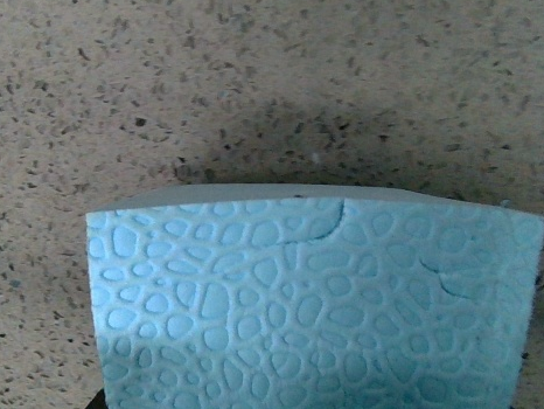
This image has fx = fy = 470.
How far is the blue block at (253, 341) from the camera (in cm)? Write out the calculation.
Actual span ~ 5.9 cm
Edge pixels: (97, 341), (524, 341)
Span in pixels = 524 - 97 = 427 px
Depth = focal length * actual span / span in pixels = 470 * 5.9 / 427 = 6.5 cm
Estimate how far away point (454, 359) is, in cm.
6.2
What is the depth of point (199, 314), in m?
0.063
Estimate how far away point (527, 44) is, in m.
0.111
